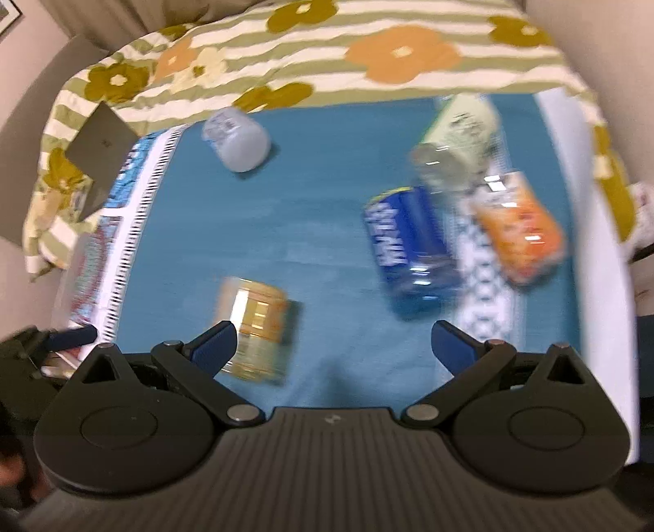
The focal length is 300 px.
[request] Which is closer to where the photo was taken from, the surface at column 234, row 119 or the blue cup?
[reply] the blue cup
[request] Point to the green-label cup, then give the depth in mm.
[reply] column 456, row 138, 232 mm
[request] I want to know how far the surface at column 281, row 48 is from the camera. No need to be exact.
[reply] 760 mm
